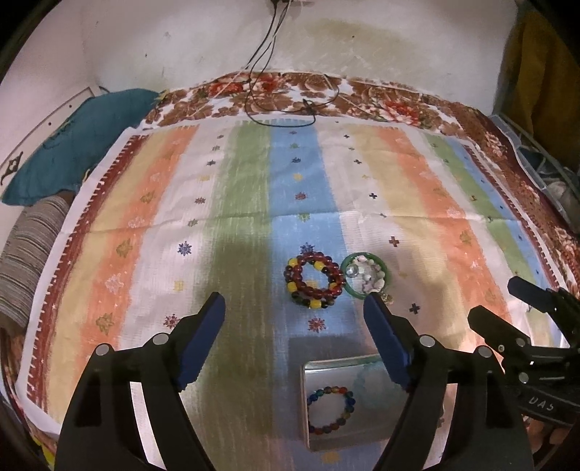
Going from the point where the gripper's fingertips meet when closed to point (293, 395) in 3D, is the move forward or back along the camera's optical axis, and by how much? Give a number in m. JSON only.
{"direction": "forward", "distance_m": 0.077}

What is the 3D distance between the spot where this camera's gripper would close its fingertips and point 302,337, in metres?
0.152

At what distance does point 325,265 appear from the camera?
1.036 feet

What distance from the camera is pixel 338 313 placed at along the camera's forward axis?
0.276 m

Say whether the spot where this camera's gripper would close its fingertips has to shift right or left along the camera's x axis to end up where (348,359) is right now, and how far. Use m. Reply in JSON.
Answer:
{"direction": "right", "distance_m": 0.052}

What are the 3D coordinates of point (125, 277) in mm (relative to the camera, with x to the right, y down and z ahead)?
(-269, 62, 279)

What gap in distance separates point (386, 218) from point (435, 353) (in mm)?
340

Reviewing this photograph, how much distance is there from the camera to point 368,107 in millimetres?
677

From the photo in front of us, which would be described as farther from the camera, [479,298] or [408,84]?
[408,84]

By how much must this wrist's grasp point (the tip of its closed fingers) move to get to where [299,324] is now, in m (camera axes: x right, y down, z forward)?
(0.007, 0.072, 0.135)

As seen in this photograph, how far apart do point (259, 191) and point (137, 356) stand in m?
0.371

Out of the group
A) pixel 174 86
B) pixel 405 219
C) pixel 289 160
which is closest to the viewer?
pixel 405 219

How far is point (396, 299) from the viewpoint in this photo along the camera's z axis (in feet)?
0.935

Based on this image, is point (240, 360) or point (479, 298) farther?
point (479, 298)

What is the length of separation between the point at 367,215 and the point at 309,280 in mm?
163

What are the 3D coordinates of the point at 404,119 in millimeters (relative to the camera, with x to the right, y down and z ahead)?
(411, -443, 666)

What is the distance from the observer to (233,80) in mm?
711

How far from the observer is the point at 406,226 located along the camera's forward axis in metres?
0.364

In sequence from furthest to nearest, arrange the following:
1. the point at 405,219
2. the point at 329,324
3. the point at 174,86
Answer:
the point at 174,86 → the point at 405,219 → the point at 329,324

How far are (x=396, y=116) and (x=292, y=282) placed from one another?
29.16 inches

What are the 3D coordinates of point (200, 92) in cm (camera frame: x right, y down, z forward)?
(-36.8, -57.6, 68.3)

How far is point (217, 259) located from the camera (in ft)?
1.030

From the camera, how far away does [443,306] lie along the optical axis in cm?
27.4

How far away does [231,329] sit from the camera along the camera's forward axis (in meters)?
0.251

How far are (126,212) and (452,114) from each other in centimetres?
123.3

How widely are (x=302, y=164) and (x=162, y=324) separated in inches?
15.72

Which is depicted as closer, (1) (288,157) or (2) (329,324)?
(2) (329,324)
